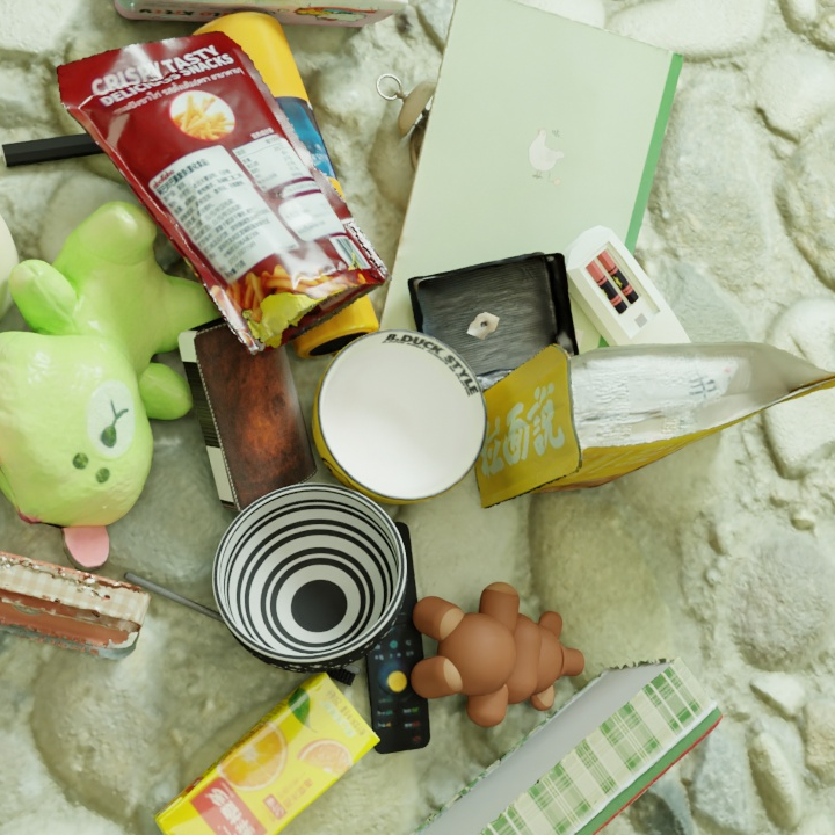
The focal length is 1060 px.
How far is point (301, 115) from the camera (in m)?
0.70
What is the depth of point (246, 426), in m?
0.68
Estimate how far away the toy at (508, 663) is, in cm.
71.9
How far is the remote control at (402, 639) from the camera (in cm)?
71.9
